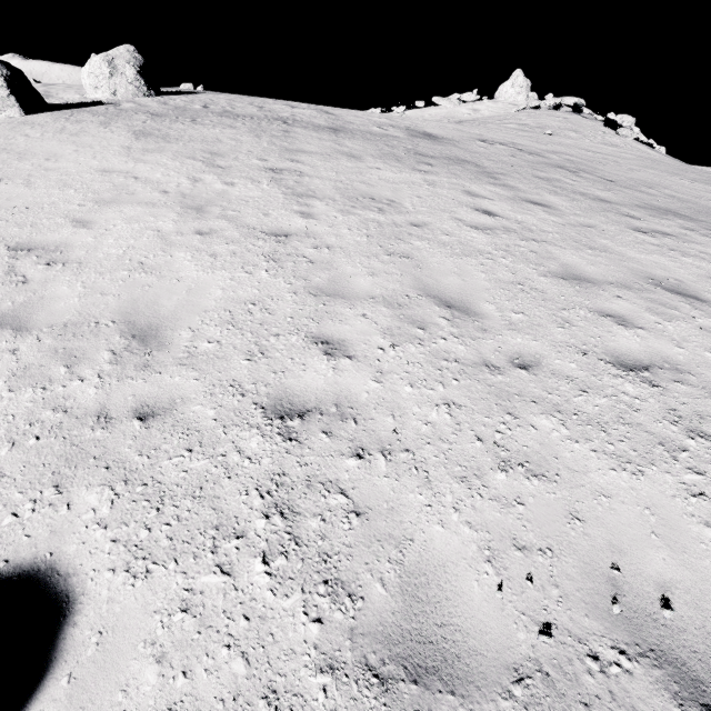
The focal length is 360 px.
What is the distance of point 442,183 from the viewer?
9648mm

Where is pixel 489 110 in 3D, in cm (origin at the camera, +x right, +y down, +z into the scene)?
(1216, -2224, 3228)

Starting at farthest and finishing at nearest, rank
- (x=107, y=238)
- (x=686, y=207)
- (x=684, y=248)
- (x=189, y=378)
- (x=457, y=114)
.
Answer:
1. (x=457, y=114)
2. (x=686, y=207)
3. (x=684, y=248)
4. (x=107, y=238)
5. (x=189, y=378)

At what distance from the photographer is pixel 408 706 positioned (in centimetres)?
206

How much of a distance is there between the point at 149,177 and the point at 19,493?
27.3 feet

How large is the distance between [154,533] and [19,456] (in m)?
1.59

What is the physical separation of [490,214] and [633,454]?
246 inches

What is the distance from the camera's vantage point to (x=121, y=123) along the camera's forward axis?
12.9 meters

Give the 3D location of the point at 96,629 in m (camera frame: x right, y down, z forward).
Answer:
(-1.66, 1.75, 2.28)

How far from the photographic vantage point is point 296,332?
178 inches

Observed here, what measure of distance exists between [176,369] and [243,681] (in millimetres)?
2914

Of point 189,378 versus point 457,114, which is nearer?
point 189,378

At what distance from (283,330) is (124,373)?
5.96ft

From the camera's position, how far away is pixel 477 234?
712 cm

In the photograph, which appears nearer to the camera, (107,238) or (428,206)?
(107,238)

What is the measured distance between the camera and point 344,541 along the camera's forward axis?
271 cm

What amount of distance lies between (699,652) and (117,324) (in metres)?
6.15

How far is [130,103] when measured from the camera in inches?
640

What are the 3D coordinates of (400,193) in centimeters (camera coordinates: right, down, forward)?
(111, -399, 877)

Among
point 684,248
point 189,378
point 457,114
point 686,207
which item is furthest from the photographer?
point 457,114

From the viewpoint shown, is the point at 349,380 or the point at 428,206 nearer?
the point at 349,380

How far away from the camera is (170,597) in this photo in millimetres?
2416

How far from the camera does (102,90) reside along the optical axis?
1717 centimetres
